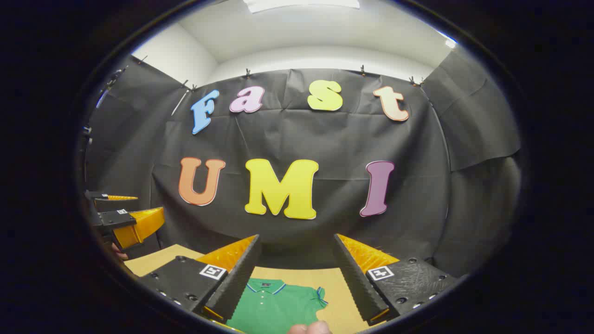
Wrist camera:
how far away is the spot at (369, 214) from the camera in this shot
The depth is 63.2 cm.

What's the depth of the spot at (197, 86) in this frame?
It's roughly 97.9 cm from the lens.

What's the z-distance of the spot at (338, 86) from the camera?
Estimated at 80.3 cm.

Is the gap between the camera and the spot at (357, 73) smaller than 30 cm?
no

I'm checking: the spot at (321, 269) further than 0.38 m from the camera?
yes

